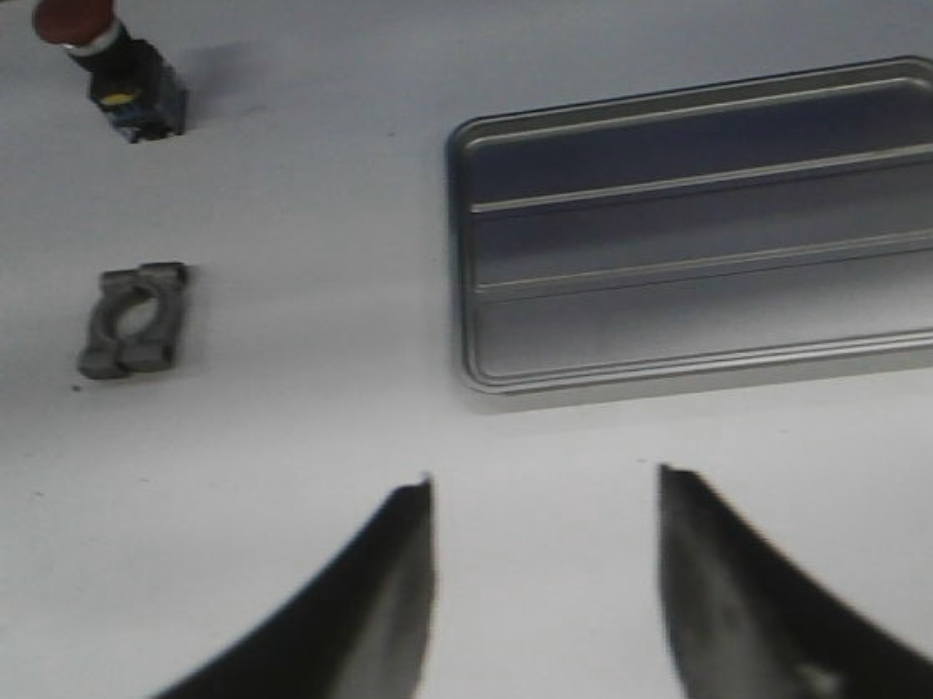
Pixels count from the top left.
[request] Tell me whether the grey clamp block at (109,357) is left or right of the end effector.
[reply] Left.
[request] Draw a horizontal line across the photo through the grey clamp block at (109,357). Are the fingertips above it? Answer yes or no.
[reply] No.
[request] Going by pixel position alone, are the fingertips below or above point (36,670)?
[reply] Above.
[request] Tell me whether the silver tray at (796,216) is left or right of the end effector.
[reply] Right.
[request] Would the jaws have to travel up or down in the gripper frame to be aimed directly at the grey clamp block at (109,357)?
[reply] Down.
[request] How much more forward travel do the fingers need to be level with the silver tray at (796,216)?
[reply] 260 mm.
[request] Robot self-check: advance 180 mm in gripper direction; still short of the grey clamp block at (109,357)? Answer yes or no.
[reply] Yes.
